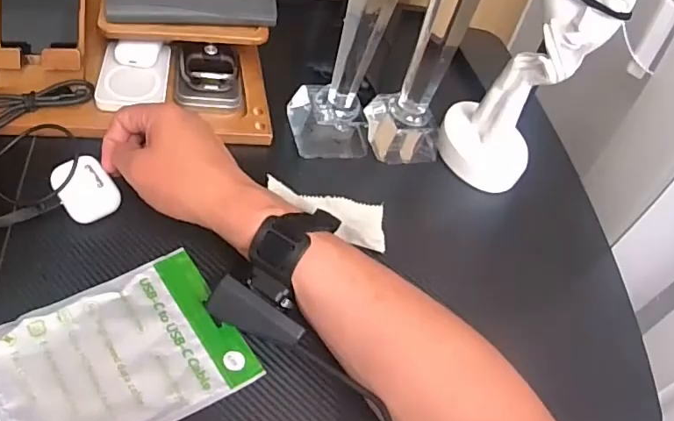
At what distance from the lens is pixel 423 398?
12.76 inches

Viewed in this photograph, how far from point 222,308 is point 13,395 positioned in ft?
0.50

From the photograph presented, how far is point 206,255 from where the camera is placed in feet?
1.31

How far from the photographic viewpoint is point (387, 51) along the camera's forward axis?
58.7cm

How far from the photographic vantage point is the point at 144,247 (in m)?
0.39

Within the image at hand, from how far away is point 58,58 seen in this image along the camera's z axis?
409 millimetres

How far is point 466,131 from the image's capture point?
539 millimetres

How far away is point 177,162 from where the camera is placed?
358 mm

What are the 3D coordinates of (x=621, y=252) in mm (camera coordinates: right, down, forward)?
(323, 49, 540)

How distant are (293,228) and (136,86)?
0.22m

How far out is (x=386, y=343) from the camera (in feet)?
1.09

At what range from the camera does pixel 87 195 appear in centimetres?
38.1

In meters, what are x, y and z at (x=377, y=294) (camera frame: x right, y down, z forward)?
(0.027, 0.052, 0.337)

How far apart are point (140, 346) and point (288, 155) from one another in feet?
0.75

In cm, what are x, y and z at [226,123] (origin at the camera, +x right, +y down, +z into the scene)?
(-9.9, -7.8, 47.6)

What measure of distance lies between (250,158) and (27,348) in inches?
10.26

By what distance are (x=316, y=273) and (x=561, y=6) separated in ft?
0.98
